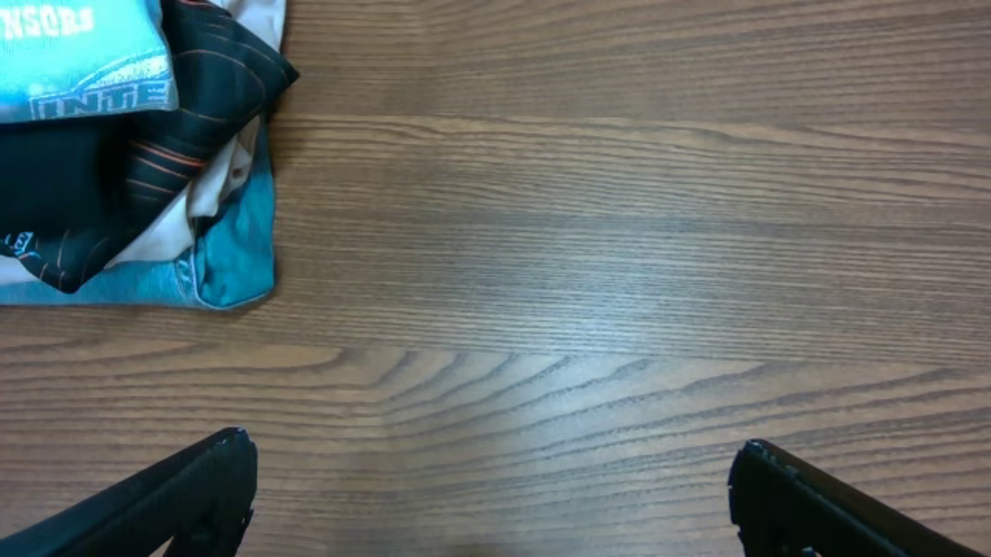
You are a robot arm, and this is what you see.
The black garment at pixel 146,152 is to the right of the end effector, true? No
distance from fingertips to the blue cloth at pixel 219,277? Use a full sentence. The distance separating the blue cloth at pixel 219,277 from the fingertips is 25.0 cm.
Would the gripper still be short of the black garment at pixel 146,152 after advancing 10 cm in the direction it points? Yes
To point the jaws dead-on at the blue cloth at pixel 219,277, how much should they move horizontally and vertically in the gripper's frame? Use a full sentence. Aligning the claw with the blue cloth at pixel 219,277 in the tool frame takes 15.8 cm left and 5.2 cm down.
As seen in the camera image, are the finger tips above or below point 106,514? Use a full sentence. The finger tips appear above point 106,514 in the camera image.
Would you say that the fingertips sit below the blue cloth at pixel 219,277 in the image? Yes.
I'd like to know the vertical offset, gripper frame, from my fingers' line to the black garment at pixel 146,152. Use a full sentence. To line the gripper up with the black garment at pixel 146,152 in its own frame, it must move 2.3 cm up.
